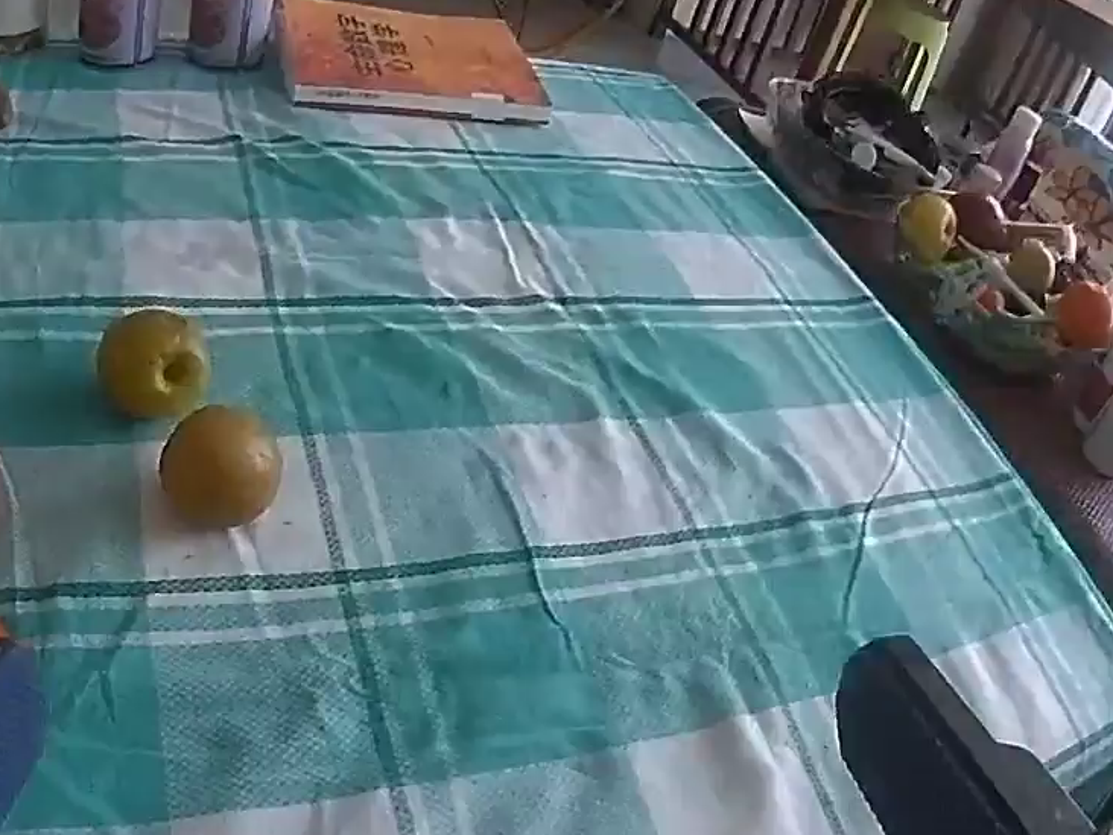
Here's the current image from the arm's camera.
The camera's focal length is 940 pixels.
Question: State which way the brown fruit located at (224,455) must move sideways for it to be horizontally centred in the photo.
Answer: right

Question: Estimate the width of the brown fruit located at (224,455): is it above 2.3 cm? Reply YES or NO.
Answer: YES

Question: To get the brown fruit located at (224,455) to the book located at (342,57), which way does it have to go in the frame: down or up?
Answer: up

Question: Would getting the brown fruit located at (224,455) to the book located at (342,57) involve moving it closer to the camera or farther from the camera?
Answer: farther

